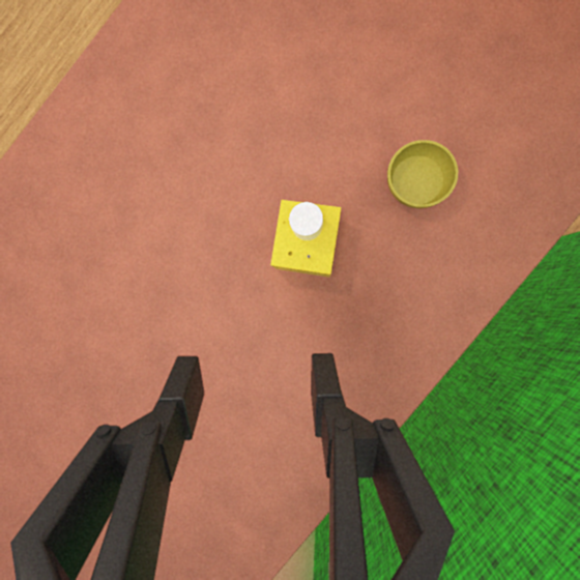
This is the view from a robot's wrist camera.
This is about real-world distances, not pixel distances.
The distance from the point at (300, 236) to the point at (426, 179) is 212 millimeters.
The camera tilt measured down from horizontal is 84°.
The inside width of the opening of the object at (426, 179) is 88 millimeters.
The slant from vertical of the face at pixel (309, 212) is 90°.
